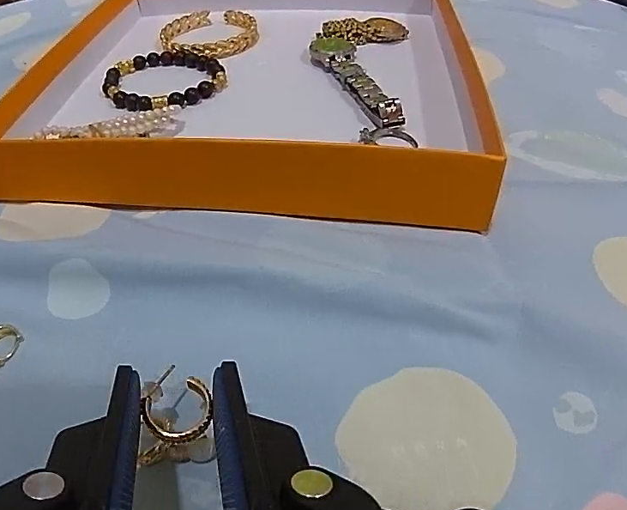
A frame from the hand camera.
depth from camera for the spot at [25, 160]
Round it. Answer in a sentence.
The depth at the spot at [25, 160] is 18 cm.
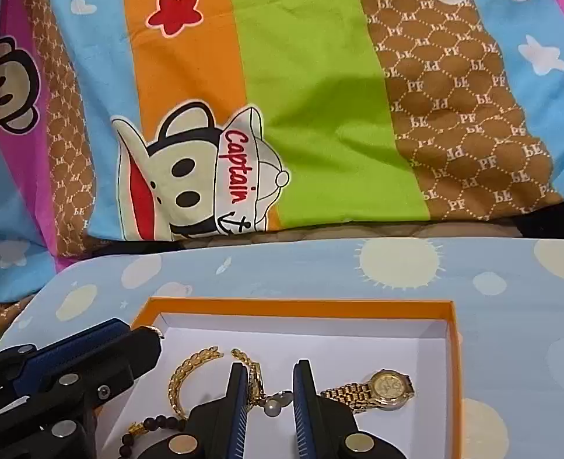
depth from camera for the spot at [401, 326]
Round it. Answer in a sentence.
The depth at the spot at [401, 326] is 20 cm.
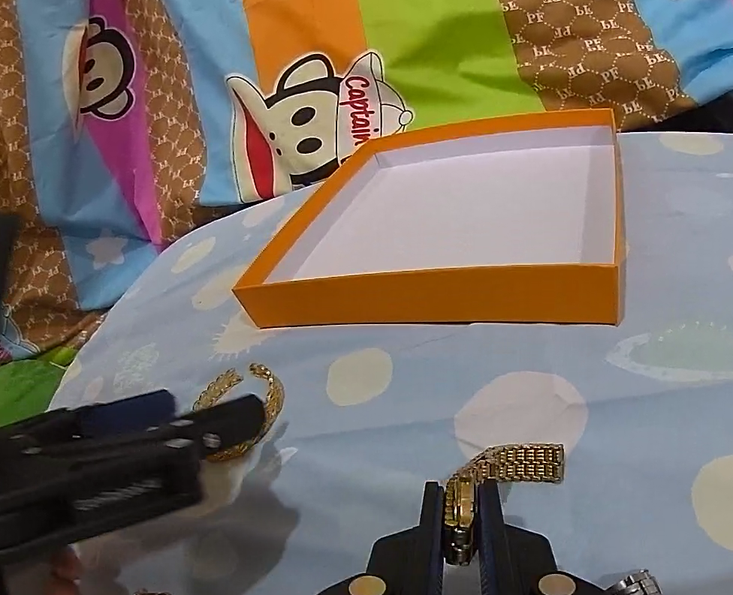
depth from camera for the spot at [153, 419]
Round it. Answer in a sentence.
The depth at the spot at [153, 419] is 23 cm.
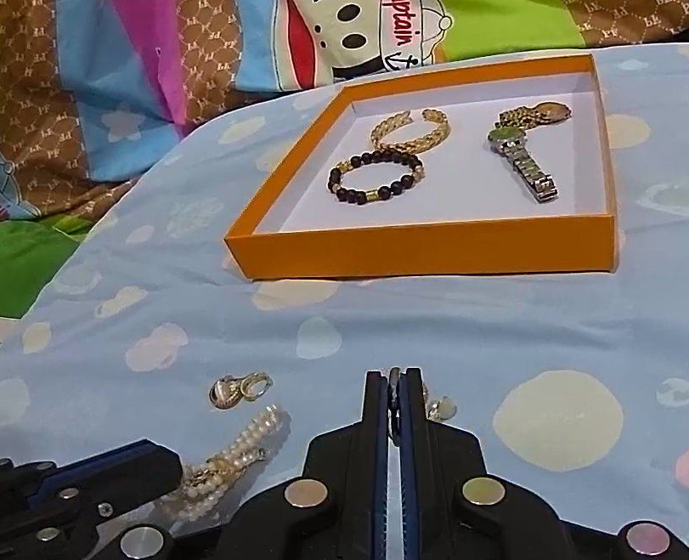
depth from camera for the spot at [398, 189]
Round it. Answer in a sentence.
The depth at the spot at [398, 189] is 32 cm.
